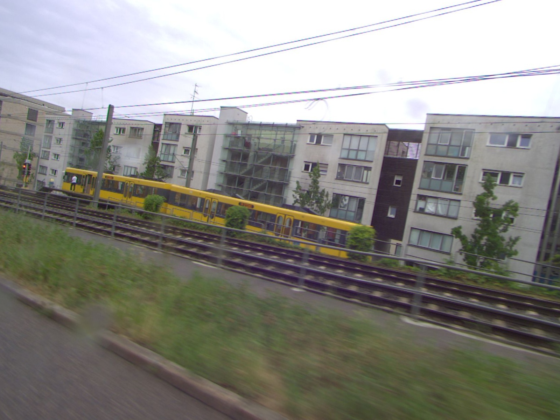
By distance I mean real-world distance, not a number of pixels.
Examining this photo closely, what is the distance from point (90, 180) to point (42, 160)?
31117 mm

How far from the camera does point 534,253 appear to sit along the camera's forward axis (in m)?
23.3

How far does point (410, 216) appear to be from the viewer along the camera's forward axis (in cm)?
2831

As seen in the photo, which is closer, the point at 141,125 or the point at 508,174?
the point at 508,174

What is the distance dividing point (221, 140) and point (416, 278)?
32.4 m

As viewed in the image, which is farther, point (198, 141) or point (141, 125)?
point (141, 125)

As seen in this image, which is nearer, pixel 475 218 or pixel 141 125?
pixel 475 218

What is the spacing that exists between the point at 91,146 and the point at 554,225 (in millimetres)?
53770

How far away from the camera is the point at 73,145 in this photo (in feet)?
192

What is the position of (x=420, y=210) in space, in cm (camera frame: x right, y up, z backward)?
(1162, -8, -2805)

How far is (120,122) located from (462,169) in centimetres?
4714

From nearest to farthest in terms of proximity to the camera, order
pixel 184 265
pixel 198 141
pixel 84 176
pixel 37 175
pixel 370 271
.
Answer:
pixel 184 265 → pixel 370 271 → pixel 84 176 → pixel 198 141 → pixel 37 175

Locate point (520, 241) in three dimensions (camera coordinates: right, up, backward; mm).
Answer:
(17257, -2183, -23903)

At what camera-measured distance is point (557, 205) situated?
82.1ft

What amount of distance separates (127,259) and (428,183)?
26531 millimetres

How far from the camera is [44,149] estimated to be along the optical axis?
216 ft

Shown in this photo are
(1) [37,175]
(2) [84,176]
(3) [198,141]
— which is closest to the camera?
(2) [84,176]

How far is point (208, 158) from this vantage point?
42.4m

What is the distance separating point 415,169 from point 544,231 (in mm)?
10351

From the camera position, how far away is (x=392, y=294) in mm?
8229

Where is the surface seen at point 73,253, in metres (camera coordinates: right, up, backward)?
(-3.25, -0.67, -5.60)

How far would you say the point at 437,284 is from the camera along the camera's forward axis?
10987 millimetres

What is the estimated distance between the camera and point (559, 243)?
24.8 m
